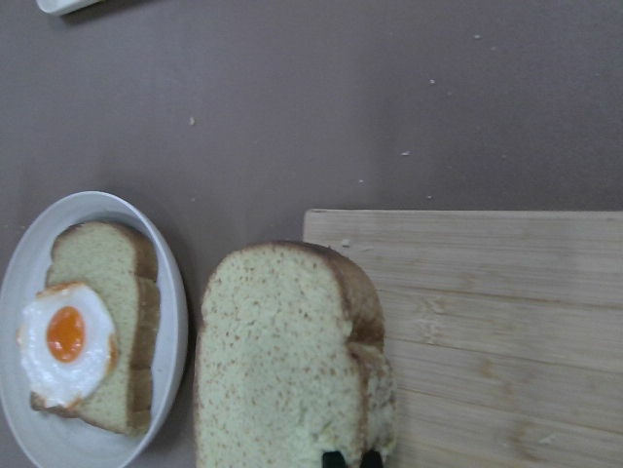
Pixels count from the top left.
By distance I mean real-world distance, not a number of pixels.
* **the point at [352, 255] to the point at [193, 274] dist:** 12.8 cm
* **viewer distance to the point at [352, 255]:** 23.5 cm
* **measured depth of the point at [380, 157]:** 25.4 cm
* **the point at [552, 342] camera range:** 18.7 cm
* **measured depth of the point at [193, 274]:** 30.9 cm
